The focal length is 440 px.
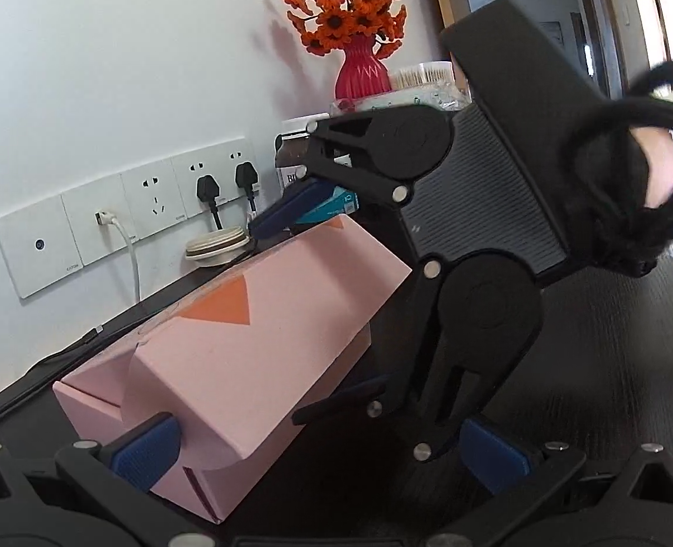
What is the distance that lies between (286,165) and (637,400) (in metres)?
0.464

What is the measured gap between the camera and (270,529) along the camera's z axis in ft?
0.556

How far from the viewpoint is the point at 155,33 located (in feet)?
1.686

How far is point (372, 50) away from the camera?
0.757 meters

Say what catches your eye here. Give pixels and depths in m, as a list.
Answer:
- orange triangle (219, 304): 0.169 m
- red vase (363, 72): 0.742 m
- wall sockets (132, 217): 0.497 m

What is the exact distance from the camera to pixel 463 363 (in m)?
0.158

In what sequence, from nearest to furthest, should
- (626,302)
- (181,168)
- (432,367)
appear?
(432,367), (626,302), (181,168)

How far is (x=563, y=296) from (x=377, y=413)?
23.0 centimetres

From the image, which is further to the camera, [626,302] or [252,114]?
[252,114]

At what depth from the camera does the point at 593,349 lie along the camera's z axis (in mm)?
249

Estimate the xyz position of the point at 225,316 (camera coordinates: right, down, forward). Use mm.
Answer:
(-43, 16, 166)

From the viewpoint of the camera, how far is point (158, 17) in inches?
20.28

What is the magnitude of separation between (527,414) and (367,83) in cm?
67.4

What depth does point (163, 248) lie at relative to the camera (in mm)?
543

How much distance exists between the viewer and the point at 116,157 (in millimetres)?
480

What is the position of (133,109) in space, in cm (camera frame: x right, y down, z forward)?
(-25.7, -21.7, 49.7)

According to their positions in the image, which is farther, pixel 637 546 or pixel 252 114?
pixel 252 114

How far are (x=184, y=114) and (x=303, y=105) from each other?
0.993 feet
